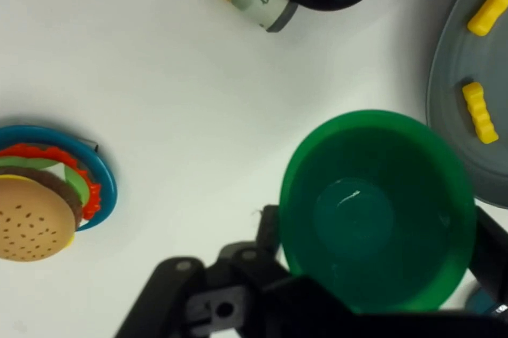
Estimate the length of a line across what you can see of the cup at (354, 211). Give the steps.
Physical size ≈ 7.5 cm
Edge pixels: (279, 211), (476, 211)
Size in the image = 476 − 279 = 197 px
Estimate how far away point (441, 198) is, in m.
0.160
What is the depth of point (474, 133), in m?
0.320
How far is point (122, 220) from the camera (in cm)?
33.2
